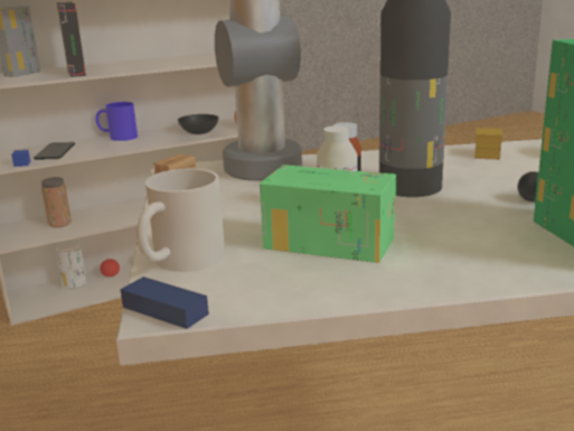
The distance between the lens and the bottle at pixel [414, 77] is 33 in.
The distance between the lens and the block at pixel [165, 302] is 24 in.
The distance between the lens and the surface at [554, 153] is 29 in.
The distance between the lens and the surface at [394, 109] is 34 in.
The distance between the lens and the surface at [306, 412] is 62 in.
